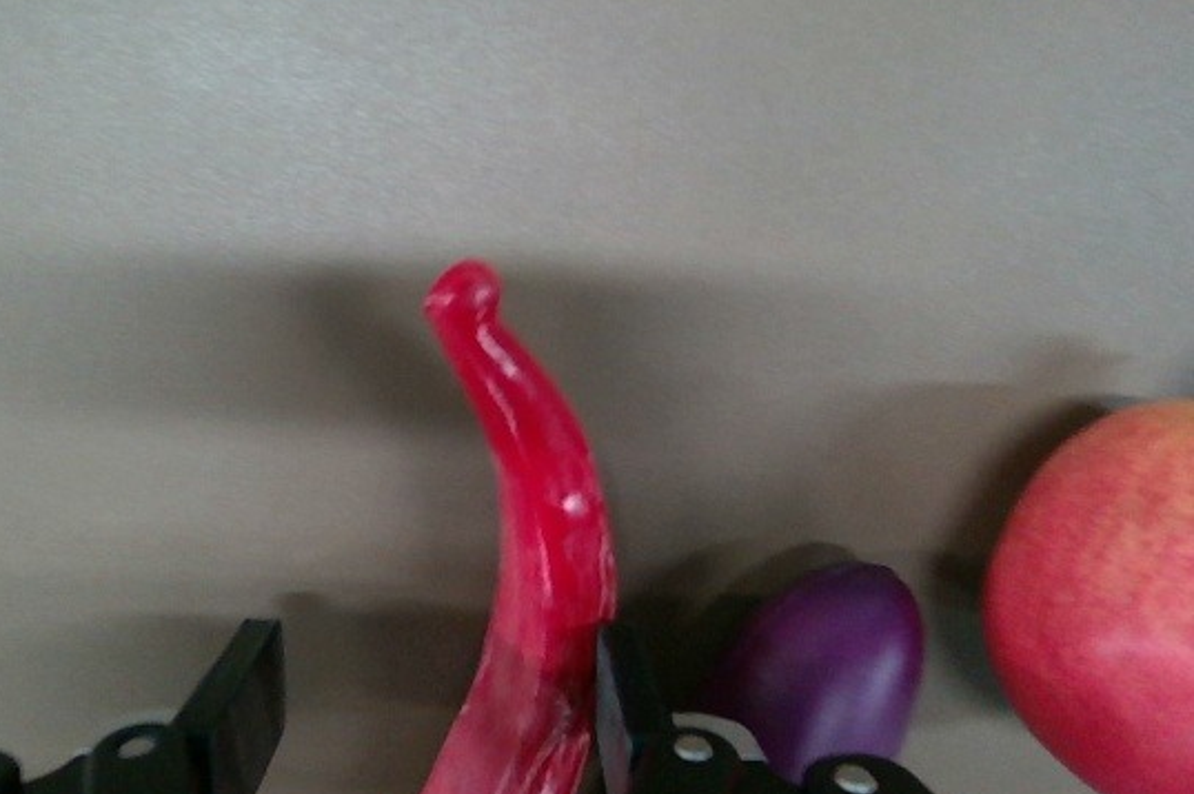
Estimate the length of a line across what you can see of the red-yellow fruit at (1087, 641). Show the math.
True size ≈ 6.7 cm
Opposite edges: (1087, 426), (1087, 784)
Size in the image = 784 - 426 = 358 px
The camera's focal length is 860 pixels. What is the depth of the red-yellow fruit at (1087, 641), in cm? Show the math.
Depth = focal length × true size / size in the image = 860 × 6.7 / 358 = 16.1 cm
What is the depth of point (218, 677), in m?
0.135
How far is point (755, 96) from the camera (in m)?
0.162
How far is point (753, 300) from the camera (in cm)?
16.8
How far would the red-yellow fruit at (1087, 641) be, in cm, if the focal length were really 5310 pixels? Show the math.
Depth = focal length × true size / size in the image = 5310 × 6.7 / 358 = 99.4 cm
